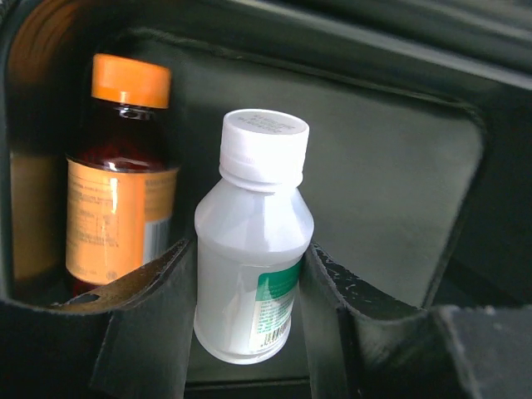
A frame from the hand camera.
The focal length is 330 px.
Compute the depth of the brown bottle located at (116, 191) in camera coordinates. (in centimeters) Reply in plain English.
Measured from the camera, the brown bottle located at (116, 191) is 12.1 centimetres away.

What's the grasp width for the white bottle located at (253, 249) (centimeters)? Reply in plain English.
The white bottle located at (253, 249) has a width of 4.1 centimetres.

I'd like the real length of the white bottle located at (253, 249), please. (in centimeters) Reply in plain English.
Physically, the white bottle located at (253, 249) is about 10.5 centimetres in length.

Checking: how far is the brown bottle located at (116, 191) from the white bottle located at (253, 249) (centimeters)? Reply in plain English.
distance from the brown bottle located at (116, 191) to the white bottle located at (253, 249) is roughly 5.7 centimetres

